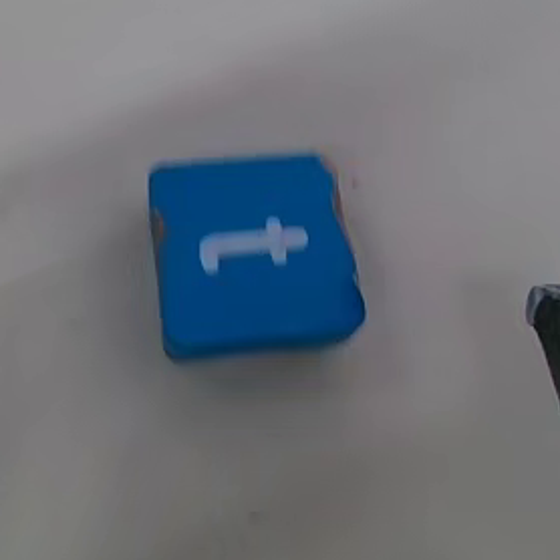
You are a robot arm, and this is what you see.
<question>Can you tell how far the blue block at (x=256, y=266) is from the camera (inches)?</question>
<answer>Around 4.7 in.</answer>
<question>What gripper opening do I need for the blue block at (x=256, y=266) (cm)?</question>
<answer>Around 3.0 cm.</answer>
